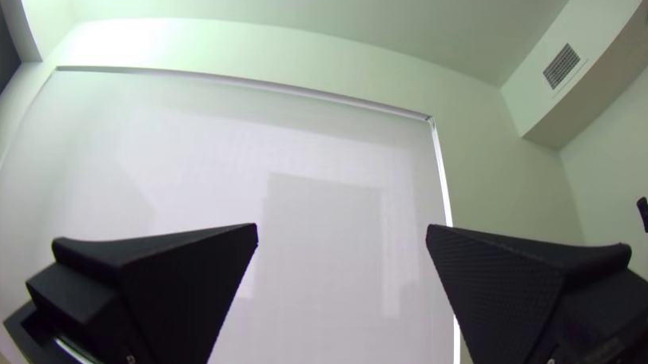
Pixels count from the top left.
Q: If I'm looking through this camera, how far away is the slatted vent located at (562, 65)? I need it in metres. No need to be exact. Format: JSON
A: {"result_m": 0.83}
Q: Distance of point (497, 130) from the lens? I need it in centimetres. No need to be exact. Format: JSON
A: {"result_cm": 112}
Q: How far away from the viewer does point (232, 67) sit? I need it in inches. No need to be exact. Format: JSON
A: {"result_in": 38}
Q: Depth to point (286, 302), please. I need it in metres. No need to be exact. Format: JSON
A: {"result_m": 0.65}
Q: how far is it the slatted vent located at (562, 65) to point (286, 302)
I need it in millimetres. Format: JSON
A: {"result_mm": 1480}
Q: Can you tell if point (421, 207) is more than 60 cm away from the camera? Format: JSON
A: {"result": true}
